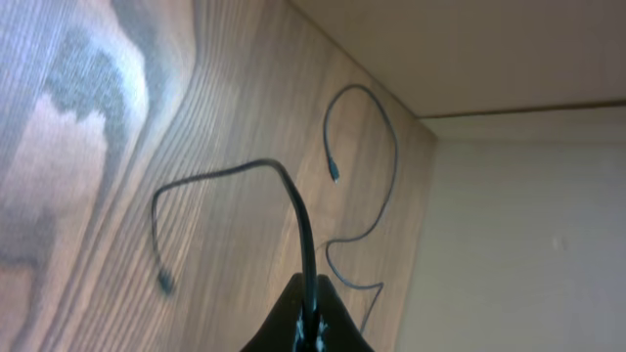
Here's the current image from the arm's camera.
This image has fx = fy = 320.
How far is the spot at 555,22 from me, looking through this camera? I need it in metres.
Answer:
0.309
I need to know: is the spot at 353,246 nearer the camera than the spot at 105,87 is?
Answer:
No.
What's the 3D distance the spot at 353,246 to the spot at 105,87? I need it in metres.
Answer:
0.405
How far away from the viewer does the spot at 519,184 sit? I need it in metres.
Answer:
0.592
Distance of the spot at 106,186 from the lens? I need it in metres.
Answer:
0.271
